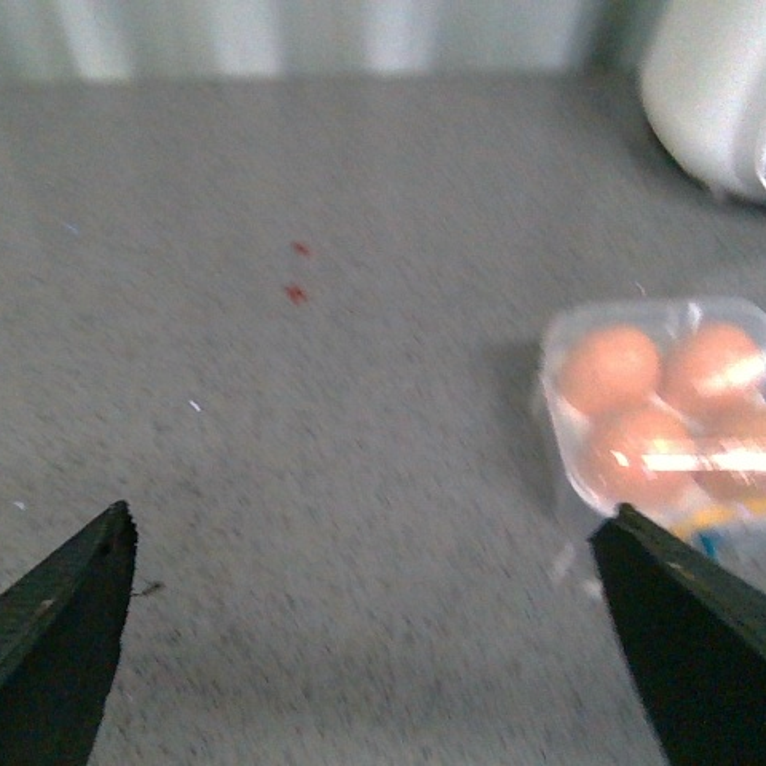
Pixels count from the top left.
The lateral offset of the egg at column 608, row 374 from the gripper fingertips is 12.1 cm to the right.
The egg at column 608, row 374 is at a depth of 27.4 cm.
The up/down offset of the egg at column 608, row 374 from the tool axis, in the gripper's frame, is 6.1 cm down.
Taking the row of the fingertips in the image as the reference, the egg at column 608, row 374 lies above it.
